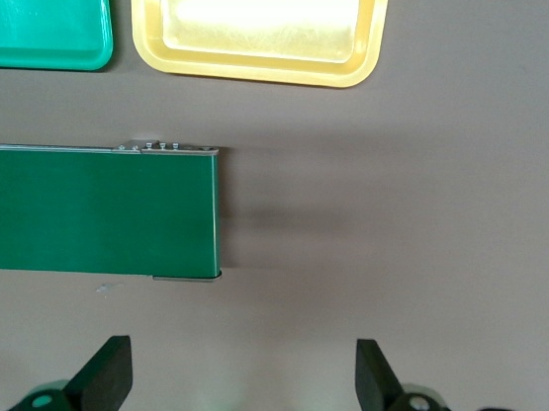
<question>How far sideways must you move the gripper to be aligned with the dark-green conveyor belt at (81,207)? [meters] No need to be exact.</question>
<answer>0.21 to the left</answer>
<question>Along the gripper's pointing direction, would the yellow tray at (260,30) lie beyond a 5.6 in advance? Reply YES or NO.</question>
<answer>YES</answer>
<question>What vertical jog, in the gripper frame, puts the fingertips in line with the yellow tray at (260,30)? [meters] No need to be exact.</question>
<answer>0.23 up</answer>
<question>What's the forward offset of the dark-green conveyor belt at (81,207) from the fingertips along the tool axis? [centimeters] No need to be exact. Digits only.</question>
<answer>28</answer>
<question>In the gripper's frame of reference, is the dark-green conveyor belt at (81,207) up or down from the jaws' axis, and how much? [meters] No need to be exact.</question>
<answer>0.03 up</answer>
